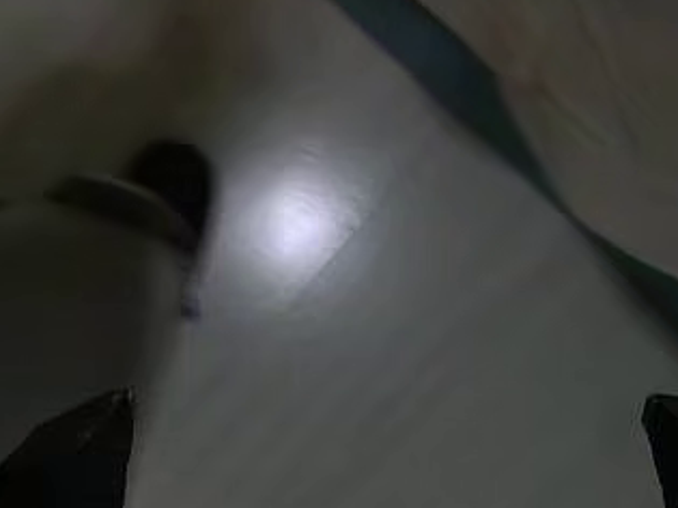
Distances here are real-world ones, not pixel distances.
Based on this photo, what's the distance between point (530, 280) and point (61, 442)? A rough figure will do. Reply in plain English.
Answer: Best guess: 58 centimeters.
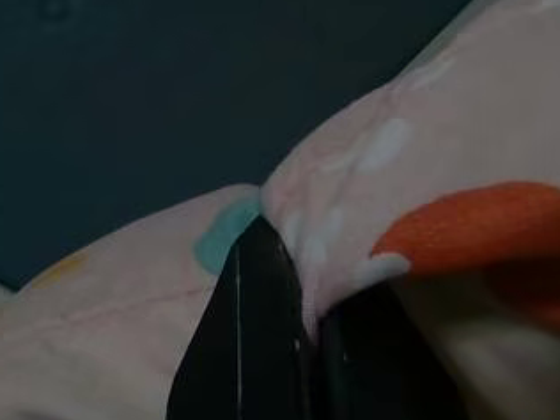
Based on this photo, what's the distance between point (54, 39) and point (94, 373)? A rough figure will do. Reply in plain English.
Answer: Best guess: 61 centimeters.
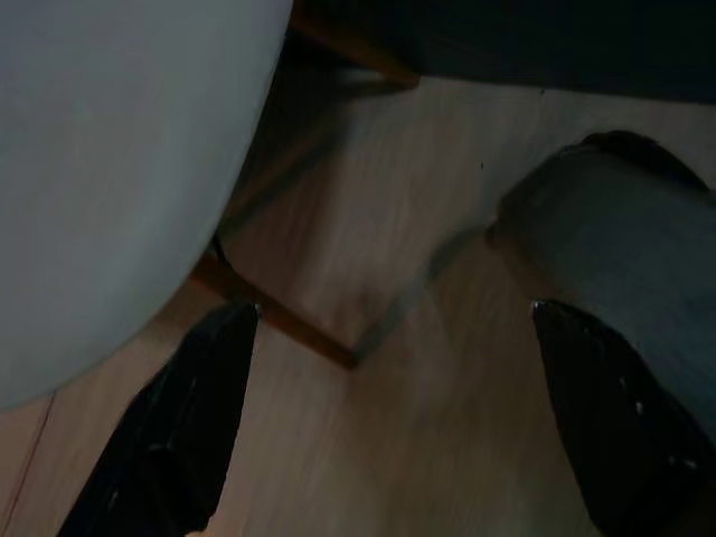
Based on this photo, what's the distance between point (314, 235) and point (539, 138)? A rough figure will do. Reply in plain English.
Answer: Best guess: 29 centimeters.
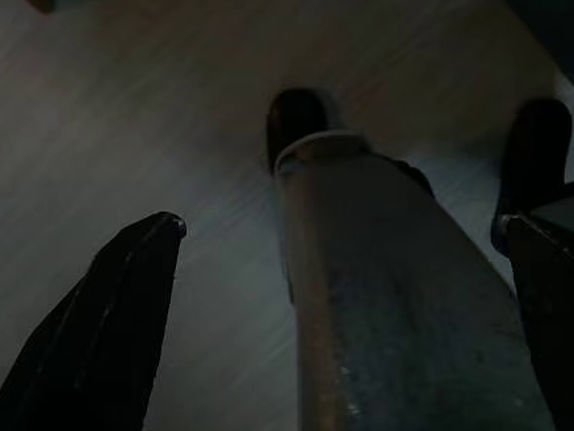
Based on this photo, what's the distance between point (133, 292) and point (222, 201)? A rough figure will do. Reply in plain English.
Answer: Best guess: 56 centimeters.
